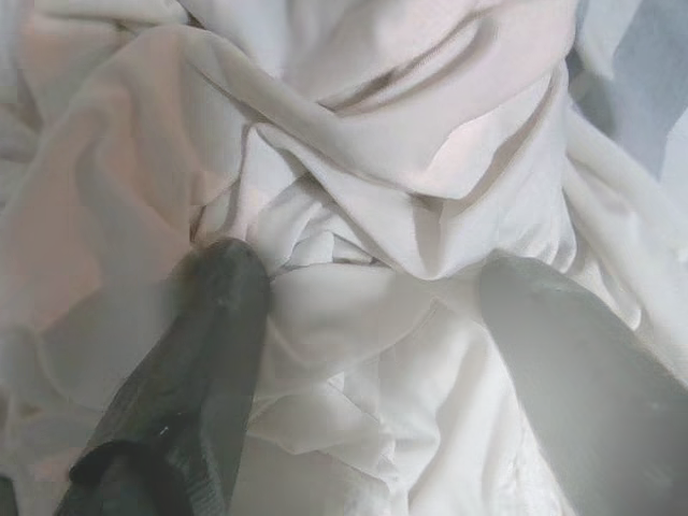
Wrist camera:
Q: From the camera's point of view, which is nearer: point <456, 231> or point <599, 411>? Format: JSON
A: {"estimate": "point <599, 411>"}
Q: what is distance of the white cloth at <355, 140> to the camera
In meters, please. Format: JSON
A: {"estimate_m": 0.077}
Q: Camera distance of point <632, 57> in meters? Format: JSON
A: {"estimate_m": 0.103}
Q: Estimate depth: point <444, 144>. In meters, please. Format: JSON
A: {"estimate_m": 0.082}
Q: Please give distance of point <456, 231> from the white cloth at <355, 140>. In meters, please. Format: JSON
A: {"estimate_m": 0.028}
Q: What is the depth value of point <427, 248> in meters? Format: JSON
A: {"estimate_m": 0.091}
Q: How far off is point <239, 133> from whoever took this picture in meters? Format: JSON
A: {"estimate_m": 0.089}
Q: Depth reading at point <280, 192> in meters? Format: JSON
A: {"estimate_m": 0.097}
